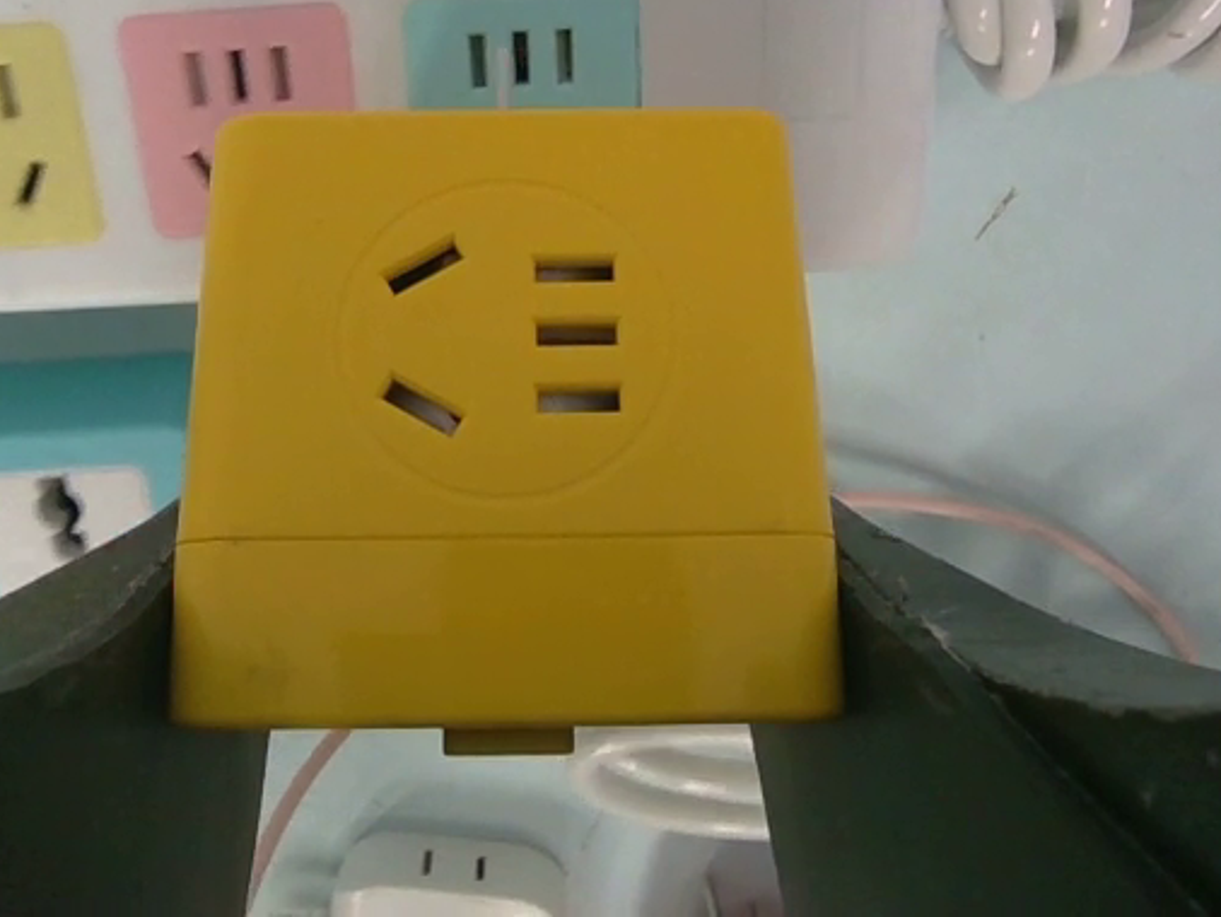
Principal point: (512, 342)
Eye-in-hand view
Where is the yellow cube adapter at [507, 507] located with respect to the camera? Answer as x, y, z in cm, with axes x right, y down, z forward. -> [0.0, 1.4, 8.9]
